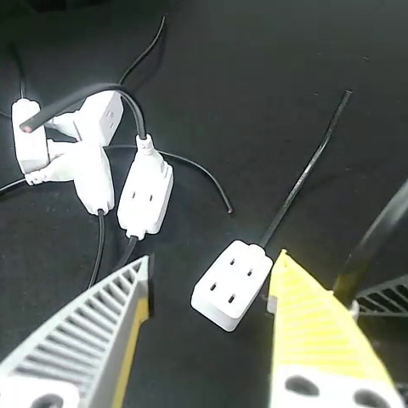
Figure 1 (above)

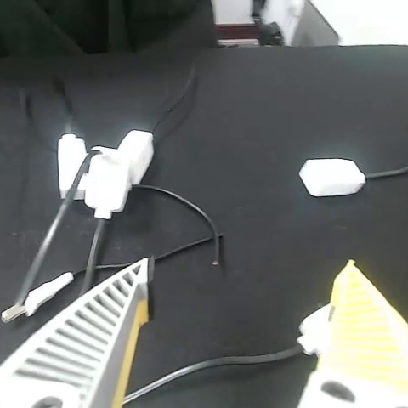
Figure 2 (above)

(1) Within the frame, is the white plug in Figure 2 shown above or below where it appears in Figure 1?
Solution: above
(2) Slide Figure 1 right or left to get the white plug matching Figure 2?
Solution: right
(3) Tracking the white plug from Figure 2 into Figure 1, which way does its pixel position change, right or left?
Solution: left
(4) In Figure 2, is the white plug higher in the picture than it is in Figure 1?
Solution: yes
